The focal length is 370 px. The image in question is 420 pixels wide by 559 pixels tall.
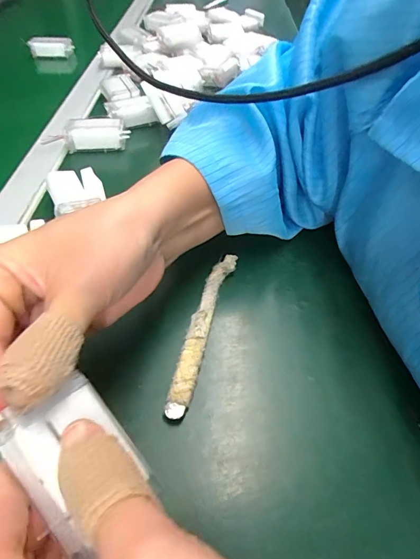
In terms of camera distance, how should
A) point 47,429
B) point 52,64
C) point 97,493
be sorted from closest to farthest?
point 97,493 → point 47,429 → point 52,64

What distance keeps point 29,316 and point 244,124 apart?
0.599ft

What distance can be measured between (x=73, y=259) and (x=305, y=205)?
19.6 centimetres

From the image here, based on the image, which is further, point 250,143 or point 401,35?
point 250,143

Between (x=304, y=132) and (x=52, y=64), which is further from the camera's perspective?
(x=52, y=64)

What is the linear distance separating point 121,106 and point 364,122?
1.007ft

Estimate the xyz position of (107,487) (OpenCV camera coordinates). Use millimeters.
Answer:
(-31, 63, 112)

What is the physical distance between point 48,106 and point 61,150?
68.4 centimetres

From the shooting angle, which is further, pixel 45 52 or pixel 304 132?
pixel 45 52

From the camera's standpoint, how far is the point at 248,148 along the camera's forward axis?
0.252 meters

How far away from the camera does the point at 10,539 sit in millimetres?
118

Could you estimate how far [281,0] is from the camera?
85.4 cm

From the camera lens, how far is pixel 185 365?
8.70 inches

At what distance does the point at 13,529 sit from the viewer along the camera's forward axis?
0.120 m

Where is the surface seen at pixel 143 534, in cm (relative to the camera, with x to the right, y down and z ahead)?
(-1.8, 6.8, 10.0)

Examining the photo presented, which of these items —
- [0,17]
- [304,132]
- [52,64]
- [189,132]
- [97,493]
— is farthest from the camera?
[0,17]

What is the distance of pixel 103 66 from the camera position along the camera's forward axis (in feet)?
1.822

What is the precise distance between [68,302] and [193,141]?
0.541 ft

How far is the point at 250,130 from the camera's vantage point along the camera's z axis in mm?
252

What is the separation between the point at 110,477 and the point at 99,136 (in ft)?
1.152

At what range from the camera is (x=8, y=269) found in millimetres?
164

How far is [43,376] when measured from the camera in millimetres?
130

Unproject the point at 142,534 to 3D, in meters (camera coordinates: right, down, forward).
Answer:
(-0.018, 0.068, 0.100)
